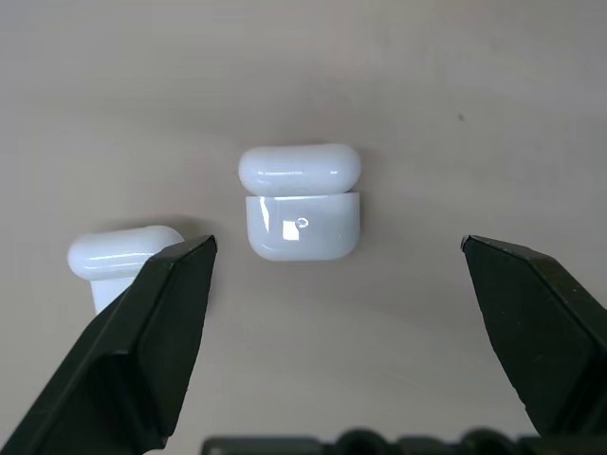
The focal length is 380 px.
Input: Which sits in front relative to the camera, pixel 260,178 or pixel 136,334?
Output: pixel 136,334
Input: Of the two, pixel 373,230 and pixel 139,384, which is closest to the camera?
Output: pixel 139,384
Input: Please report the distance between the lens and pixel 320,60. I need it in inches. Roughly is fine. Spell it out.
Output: six inches
